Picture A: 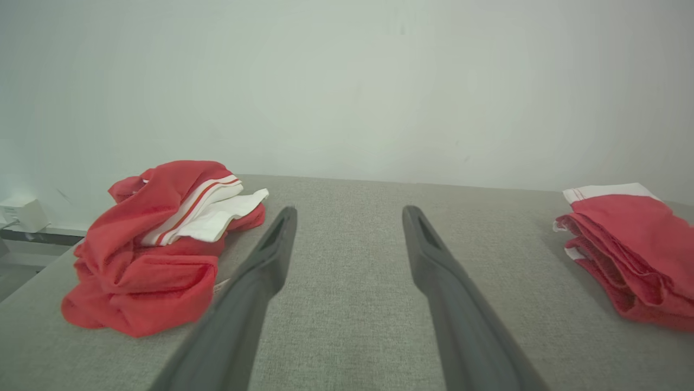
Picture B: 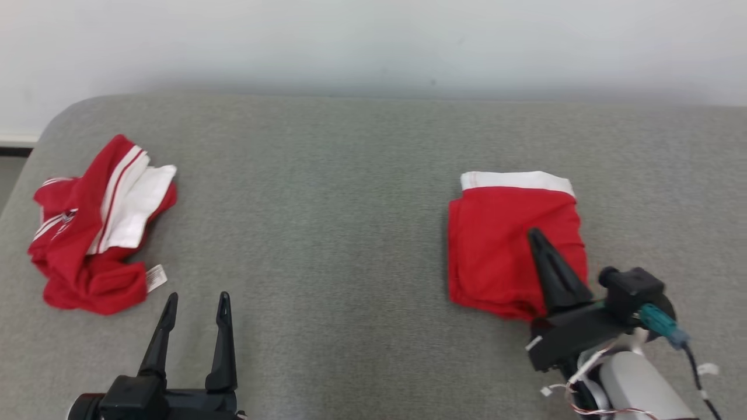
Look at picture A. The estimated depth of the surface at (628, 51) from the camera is four hundred ninety-five millimetres.
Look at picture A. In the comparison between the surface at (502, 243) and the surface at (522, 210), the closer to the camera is the surface at (502, 243).
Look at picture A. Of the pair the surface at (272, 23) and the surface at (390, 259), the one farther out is the surface at (272, 23).
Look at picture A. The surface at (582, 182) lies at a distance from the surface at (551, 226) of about four hundred twenty-four millimetres.
